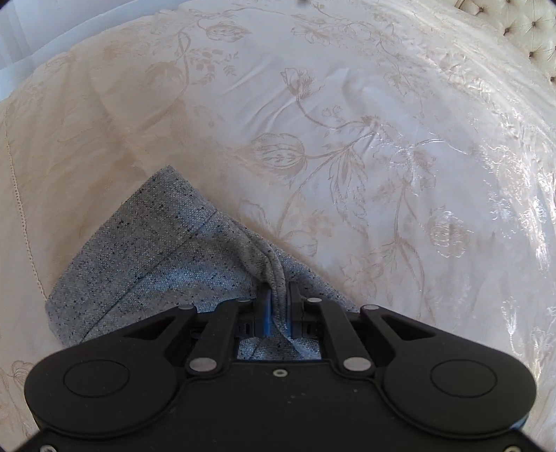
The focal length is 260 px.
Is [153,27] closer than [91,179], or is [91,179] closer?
[91,179]

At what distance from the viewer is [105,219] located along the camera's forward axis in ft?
0.530

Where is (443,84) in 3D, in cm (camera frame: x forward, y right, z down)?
(32.9, 28.7, -24.4)

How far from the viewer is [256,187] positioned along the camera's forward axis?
19.1 centimetres

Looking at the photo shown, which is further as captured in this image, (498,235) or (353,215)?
(498,235)

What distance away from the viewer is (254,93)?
0.225 m

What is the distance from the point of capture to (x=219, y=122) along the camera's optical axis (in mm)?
206

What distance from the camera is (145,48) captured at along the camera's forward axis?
0.769ft

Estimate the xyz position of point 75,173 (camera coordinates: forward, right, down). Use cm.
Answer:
(16.9, -17.6, -4.5)

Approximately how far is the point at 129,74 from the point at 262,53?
0.511 ft

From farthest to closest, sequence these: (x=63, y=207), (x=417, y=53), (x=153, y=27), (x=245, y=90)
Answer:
(x=417, y=53) → (x=153, y=27) → (x=245, y=90) → (x=63, y=207)

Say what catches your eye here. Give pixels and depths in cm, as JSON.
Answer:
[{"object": "cream floral bedspread", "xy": [349, 103], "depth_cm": 24.4}]

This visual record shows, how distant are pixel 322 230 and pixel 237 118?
4.77 inches

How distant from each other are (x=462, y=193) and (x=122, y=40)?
48.1cm

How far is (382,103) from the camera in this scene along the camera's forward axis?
25.8 cm

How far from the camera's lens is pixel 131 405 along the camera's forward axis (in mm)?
41

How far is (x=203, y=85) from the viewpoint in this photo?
220 mm

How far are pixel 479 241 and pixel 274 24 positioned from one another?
15.37 inches
